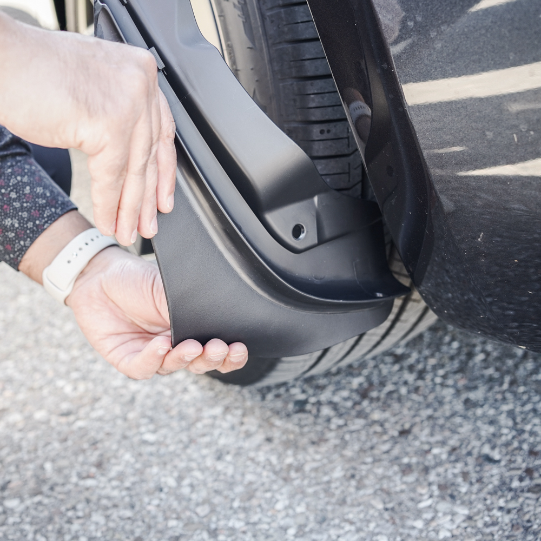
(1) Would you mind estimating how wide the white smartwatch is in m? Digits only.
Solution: 0.021
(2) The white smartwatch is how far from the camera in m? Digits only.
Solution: 0.603
